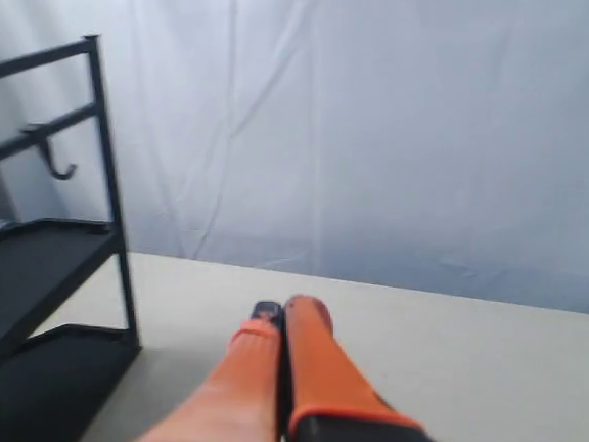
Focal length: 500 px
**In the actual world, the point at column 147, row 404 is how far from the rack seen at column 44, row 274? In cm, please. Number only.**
19.4

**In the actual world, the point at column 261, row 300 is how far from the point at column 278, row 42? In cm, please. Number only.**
36.7

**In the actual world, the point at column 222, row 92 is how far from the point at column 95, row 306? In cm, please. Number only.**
36.7

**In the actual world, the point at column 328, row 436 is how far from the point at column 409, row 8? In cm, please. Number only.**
64.2

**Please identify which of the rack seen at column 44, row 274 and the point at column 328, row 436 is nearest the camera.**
point at column 328, row 436

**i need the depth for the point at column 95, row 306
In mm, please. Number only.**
742

